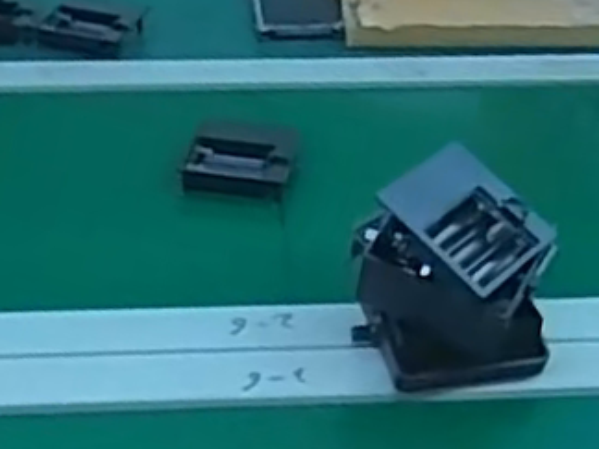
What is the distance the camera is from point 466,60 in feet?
3.218

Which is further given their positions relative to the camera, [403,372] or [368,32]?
[368,32]

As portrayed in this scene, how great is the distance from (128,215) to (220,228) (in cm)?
10.5

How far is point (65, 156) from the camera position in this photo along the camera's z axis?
1190mm

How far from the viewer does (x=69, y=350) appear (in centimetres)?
66.6

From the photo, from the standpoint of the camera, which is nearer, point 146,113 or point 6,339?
point 6,339

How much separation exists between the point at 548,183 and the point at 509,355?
76.5cm

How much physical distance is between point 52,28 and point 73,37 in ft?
0.068

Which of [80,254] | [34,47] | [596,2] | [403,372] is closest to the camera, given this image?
[403,372]

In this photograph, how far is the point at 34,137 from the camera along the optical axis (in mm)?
1166

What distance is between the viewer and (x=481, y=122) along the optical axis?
1.298 m

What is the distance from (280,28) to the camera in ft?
3.387

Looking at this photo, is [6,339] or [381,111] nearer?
[6,339]

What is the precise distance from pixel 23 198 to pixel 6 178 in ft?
0.101

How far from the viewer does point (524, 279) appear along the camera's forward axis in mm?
604

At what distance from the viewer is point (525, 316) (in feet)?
2.079

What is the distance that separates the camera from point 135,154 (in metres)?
1.204

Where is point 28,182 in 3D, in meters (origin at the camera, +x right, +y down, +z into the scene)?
(-0.289, -0.045, 1.182)

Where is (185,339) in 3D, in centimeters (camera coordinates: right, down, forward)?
(-6.9, 6.9, 67.0)

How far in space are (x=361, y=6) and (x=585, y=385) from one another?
519 millimetres

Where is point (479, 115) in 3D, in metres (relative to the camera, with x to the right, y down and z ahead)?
(0.209, -0.126, 1.295)

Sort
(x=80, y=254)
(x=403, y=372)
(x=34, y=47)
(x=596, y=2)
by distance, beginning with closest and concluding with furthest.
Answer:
(x=403, y=372) < (x=34, y=47) < (x=596, y=2) < (x=80, y=254)

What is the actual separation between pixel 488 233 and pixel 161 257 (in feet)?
2.242
